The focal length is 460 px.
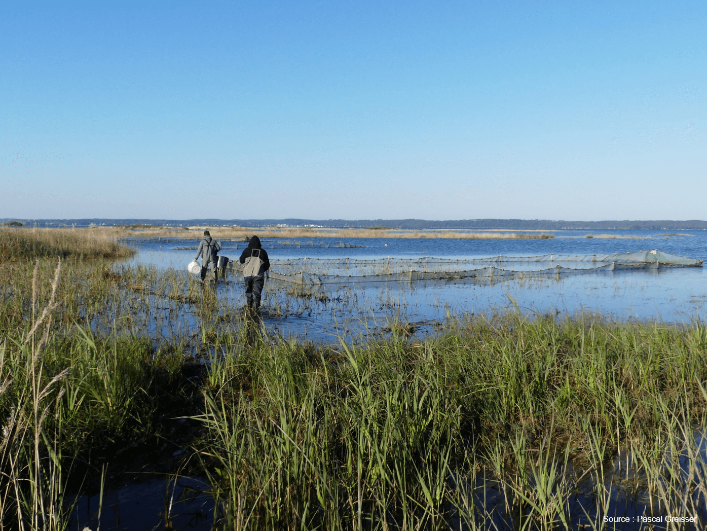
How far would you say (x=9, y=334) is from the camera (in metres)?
4.24

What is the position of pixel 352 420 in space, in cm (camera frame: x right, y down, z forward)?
(0, 116, 343)

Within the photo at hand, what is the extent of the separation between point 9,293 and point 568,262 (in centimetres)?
2467

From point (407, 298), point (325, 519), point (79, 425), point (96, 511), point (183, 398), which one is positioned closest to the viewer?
point (325, 519)

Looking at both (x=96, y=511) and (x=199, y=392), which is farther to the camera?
(x=199, y=392)

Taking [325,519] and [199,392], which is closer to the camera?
[325,519]

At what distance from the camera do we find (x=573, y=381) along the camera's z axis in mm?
4562

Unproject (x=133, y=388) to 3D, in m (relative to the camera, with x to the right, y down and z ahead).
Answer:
(-2.04, 1.14, 4.25)

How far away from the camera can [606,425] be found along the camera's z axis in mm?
3938

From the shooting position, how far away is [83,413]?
147 inches

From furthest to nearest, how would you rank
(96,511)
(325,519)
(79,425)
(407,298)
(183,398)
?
(407,298)
(183,398)
(79,425)
(96,511)
(325,519)

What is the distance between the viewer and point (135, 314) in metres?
9.05

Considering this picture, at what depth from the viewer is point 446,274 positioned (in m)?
17.4

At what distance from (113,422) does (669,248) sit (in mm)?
60244

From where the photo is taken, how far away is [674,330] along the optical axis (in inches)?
246

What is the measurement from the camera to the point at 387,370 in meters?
4.16

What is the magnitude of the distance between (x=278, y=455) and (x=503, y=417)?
6.94 ft

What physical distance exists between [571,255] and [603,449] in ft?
93.8

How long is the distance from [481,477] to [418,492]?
0.77m

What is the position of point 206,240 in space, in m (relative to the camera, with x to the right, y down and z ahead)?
(-4.35, -0.73, 13.48)

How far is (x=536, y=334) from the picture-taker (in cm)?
547

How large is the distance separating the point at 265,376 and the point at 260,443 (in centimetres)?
135

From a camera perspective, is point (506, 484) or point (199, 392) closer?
point (506, 484)
